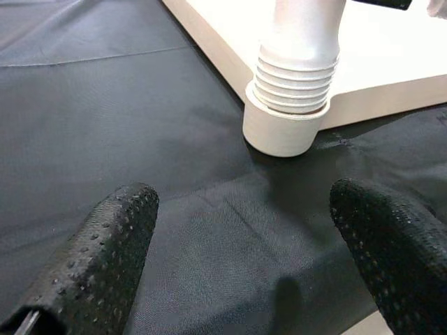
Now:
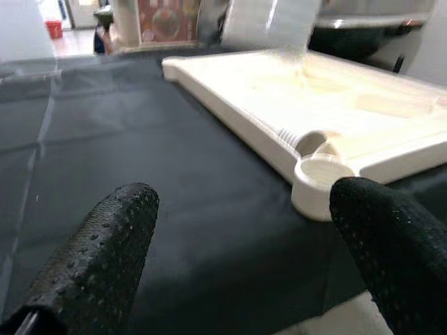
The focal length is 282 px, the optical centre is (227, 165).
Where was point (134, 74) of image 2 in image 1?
out of view
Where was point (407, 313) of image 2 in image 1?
on the gripper
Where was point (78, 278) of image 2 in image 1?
on the gripper
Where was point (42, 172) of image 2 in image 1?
[12, 116]
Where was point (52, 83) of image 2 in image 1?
out of view
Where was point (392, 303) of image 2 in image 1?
on the gripper
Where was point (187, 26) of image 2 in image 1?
out of view
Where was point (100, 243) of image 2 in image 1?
on the gripper
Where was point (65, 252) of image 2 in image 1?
on the gripper
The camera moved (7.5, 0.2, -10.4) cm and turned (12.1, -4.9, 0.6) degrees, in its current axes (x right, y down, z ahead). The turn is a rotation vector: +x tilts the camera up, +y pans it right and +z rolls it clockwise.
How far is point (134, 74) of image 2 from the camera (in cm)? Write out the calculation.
Match in image 1: out of view, so can't triangulate
Depth by eye ≈ 64.5 cm
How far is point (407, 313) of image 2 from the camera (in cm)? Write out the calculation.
Match in image 1: it moves with the camera, so can't triangulate
Depth by eye ≈ 6.4 cm
